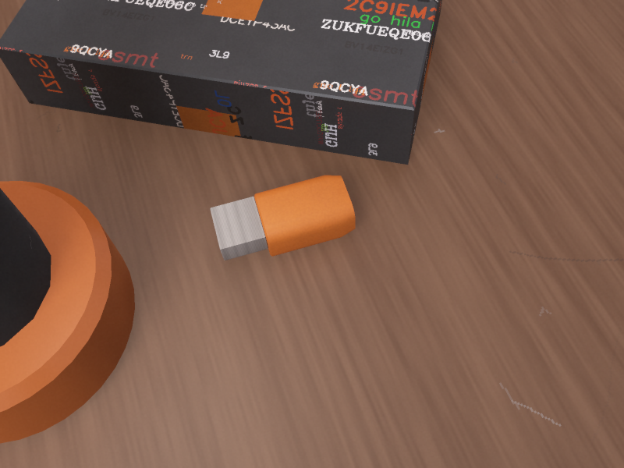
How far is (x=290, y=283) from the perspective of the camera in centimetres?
24.8

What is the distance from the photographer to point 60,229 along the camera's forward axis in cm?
22.4

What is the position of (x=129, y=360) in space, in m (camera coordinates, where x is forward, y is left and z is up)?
(0.236, 0.066, -0.046)

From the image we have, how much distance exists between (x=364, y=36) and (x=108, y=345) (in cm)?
15.4

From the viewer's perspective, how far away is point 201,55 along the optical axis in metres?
0.26

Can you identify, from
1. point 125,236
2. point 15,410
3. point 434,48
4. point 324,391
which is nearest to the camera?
point 15,410

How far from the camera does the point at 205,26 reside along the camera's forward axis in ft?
0.89

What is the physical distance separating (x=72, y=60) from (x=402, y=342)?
0.17 metres

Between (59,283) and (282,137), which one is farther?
(282,137)

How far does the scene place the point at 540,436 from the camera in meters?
0.21

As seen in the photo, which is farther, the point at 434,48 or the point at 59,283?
the point at 434,48

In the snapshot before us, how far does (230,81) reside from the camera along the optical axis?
0.25 meters

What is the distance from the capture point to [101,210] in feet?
0.88

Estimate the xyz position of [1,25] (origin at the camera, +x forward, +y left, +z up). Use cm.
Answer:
(33.0, 15.8, 10.6)

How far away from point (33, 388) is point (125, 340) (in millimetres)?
40

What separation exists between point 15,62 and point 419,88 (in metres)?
0.17

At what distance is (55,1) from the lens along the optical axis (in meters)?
0.28
